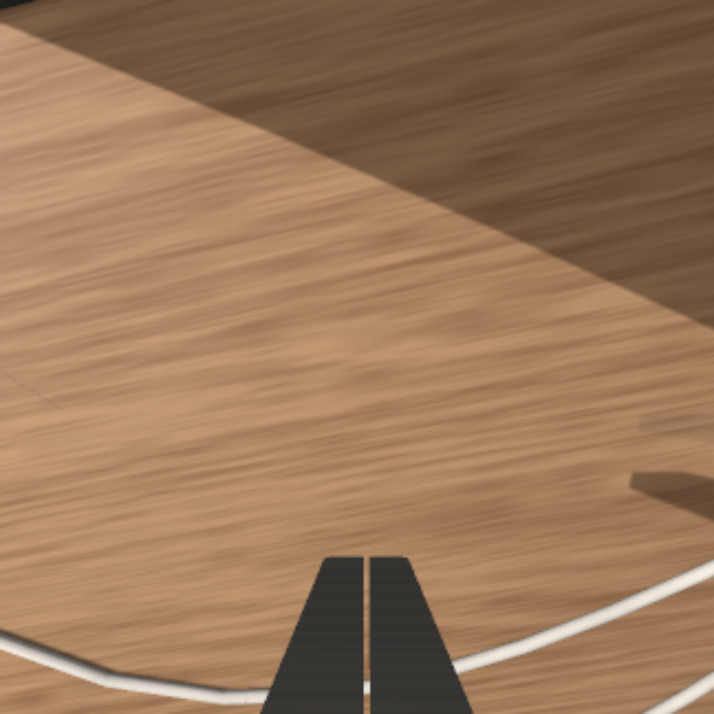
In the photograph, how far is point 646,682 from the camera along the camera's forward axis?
22.4cm

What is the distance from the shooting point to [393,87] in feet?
0.588

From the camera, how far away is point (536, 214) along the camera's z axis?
18.6cm

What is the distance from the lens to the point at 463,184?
7.26 inches

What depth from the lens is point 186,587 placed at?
21.6cm

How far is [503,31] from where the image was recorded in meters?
0.176

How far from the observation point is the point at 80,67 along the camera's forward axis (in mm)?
179

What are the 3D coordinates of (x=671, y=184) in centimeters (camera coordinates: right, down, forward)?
(8.4, -4.4, 18.4)

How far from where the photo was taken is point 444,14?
6.90 inches

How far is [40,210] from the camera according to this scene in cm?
18.7
